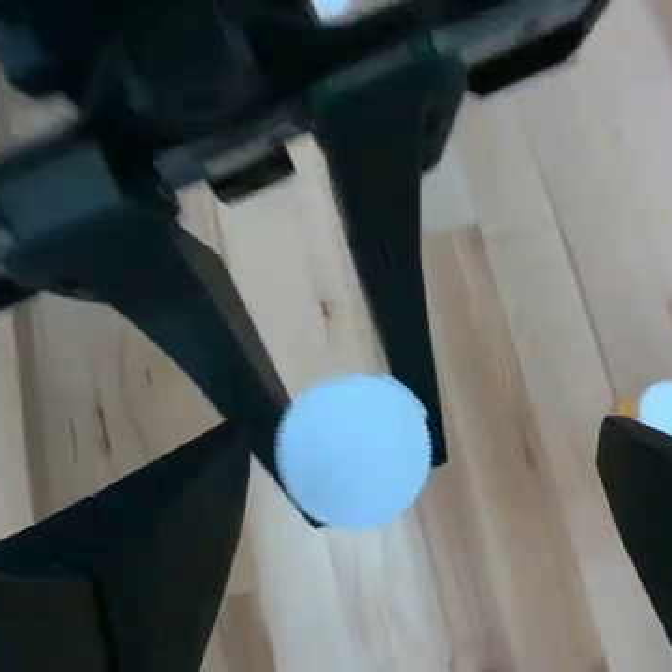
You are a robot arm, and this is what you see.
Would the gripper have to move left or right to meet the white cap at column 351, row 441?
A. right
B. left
B.

